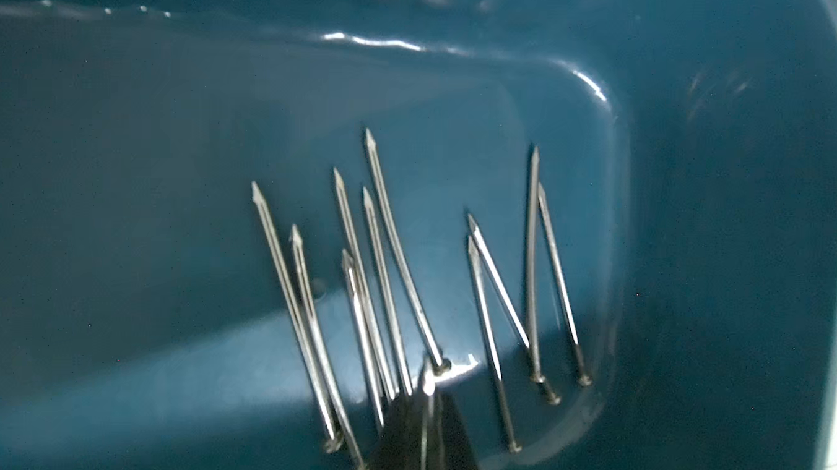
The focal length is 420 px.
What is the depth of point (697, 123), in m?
0.119
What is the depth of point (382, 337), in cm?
12.2
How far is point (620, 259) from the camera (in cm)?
14.7
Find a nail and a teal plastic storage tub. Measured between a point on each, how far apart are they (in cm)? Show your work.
Nail: pixel (331, 446), depth: about 11.8 cm
Teal plastic storage tub: pixel (137, 11), depth: about 9.1 cm
Difference in the image plane: about 11.1 cm
Depth difference = 11.8 - 9.1 = 2.7 cm
Straight-line distance = sqrt(difference in the image plane^2 + depth difference^2) = sqrt(11.1^2 + 2.7^2) = 11.4 cm
